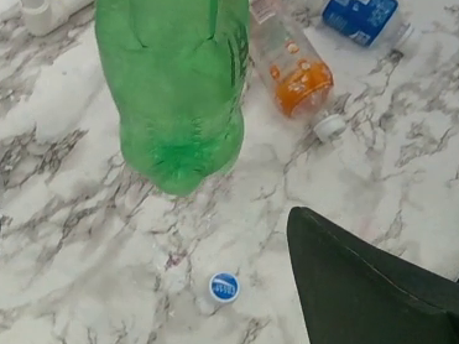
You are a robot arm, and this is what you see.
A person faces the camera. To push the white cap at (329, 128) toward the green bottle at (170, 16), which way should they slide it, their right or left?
right

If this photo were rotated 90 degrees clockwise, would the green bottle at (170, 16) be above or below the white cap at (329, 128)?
above

